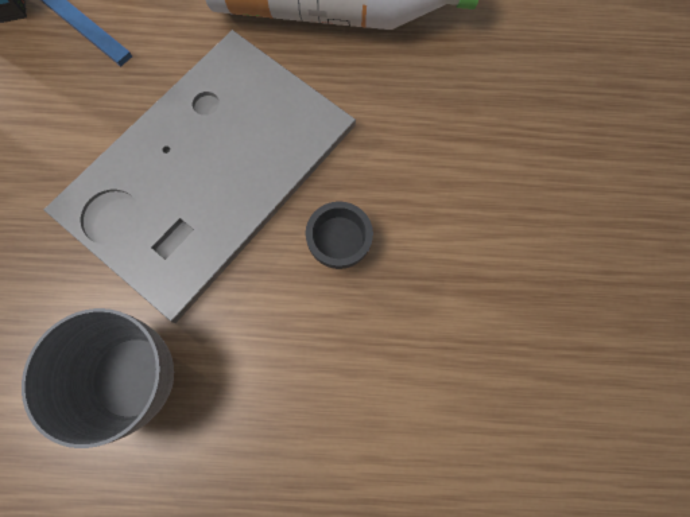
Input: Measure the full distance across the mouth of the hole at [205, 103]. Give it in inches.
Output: 0.8in
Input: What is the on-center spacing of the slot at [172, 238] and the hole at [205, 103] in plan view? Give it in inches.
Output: 4.2in
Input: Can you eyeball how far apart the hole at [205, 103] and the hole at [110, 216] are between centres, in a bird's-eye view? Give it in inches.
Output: 4.3in
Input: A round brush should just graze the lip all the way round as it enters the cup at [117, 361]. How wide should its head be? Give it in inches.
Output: 2.7in
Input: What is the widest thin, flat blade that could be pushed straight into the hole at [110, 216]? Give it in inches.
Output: 1.6in
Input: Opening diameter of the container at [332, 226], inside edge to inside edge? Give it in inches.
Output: 1.4in
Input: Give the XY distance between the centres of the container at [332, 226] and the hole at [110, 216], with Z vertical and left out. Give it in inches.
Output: 6.3in
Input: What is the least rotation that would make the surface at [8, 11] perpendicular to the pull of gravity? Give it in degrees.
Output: 90°
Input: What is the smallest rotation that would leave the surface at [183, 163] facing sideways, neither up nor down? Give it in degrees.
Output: 90°
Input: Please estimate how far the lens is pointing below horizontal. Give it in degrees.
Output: 75°
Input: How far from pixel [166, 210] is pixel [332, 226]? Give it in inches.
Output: 4.6in
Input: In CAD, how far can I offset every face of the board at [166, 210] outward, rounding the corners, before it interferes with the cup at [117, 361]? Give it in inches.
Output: 0.5in
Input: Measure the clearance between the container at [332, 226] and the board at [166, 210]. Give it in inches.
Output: 1.1in
